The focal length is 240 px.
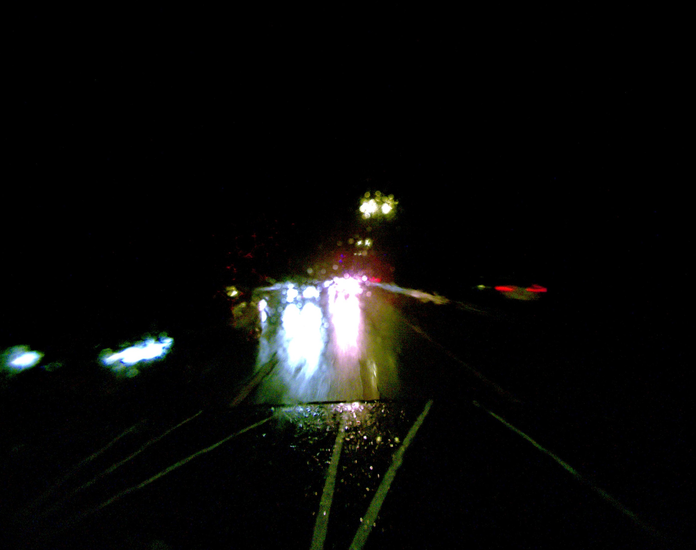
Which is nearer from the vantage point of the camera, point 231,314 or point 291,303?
point 231,314

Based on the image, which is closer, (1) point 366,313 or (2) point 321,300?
(1) point 366,313

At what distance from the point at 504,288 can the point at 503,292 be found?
0.27 metres

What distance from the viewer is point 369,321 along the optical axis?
923 centimetres

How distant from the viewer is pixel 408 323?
866cm

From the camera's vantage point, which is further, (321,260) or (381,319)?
(321,260)

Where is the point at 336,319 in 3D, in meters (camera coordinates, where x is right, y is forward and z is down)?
(-0.55, 10.00, 1.70)

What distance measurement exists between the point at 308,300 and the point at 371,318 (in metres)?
7.39

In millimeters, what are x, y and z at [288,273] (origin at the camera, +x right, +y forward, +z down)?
(-13514, 54385, -900)

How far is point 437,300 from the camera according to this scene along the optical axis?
948cm

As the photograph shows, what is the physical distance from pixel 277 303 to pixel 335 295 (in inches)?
275

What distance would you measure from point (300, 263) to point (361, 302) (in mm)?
35982

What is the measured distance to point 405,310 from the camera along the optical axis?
11.5 meters

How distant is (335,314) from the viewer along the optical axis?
1143 centimetres

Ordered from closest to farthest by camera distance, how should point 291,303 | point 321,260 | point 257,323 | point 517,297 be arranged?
1. point 257,323
2. point 517,297
3. point 291,303
4. point 321,260

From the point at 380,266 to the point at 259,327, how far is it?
25.1 m

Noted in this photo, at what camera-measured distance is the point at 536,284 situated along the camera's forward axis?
30.0 feet

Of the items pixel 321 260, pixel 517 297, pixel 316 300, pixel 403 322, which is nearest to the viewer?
pixel 403 322

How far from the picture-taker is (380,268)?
1205 inches

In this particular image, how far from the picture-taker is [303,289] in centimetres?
1662

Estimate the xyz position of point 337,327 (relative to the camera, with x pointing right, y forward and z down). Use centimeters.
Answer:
(-41, 844, 171)

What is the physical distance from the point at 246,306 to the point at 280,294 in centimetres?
2132

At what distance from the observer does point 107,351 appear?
3.11 m
